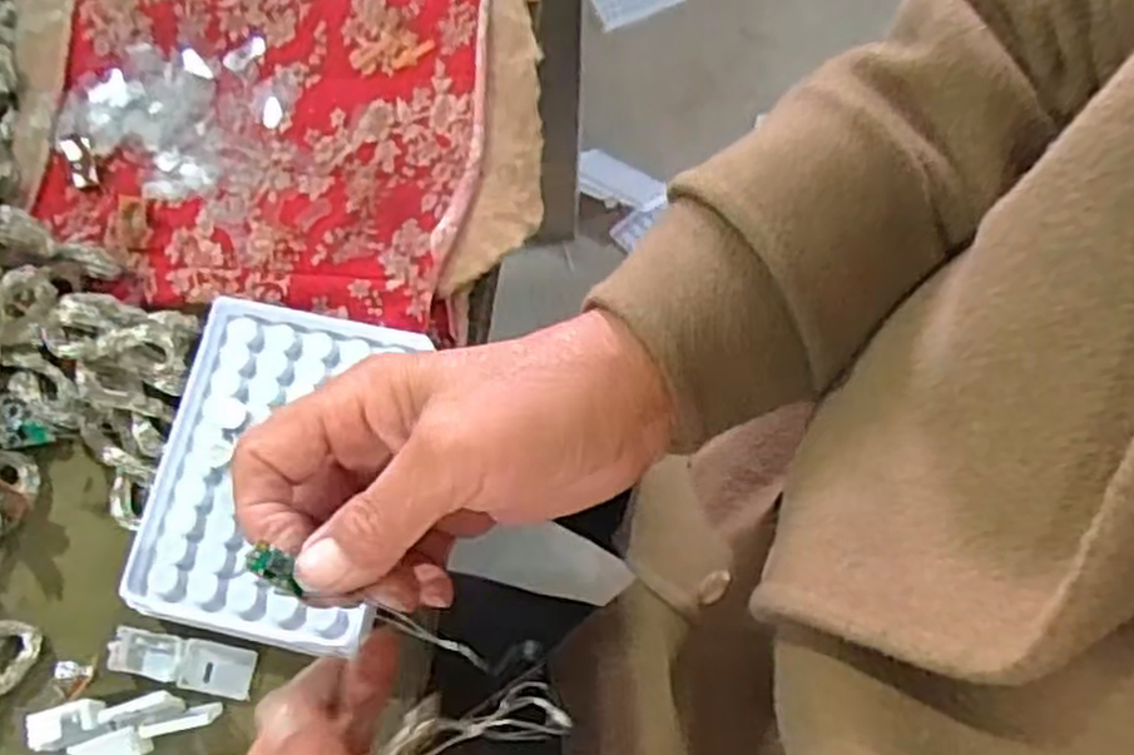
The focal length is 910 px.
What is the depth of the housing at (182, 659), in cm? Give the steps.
Endpoints: (107, 648), (253, 677)
Actual size ≈ 5.9 cm
Apparent size = sqrt((253 - 107)^2 + (677 - 648)^2) = 149 px
Depth = focal length * actual size / apparent size = 910 * 5.9 / 149 = 36.0 cm
